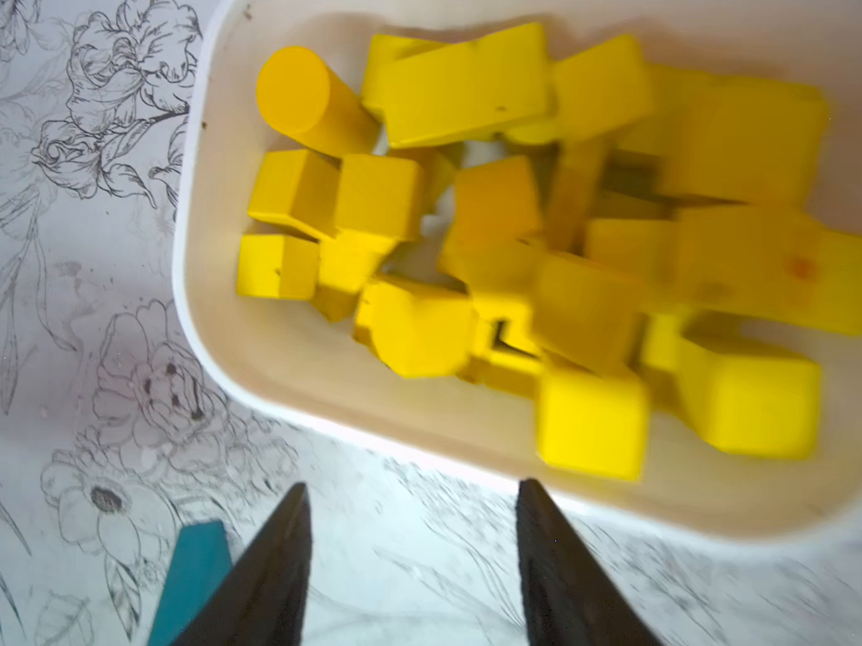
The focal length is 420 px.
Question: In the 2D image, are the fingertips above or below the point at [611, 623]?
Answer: above

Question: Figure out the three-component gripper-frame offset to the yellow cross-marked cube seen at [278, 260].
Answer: left: 5.8 cm, up: 1.2 cm, forward: 9.7 cm

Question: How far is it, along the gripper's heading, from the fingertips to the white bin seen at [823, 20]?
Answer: 7.9 cm

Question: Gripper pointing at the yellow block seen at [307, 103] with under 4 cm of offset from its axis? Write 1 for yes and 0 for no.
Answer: 0

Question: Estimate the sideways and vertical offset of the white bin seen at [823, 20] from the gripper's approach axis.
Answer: right: 12.0 cm, up: 9.4 cm

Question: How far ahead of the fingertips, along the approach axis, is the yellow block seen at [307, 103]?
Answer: 9.7 cm

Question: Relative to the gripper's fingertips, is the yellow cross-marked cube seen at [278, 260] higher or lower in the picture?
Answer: higher

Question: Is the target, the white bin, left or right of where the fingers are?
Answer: right

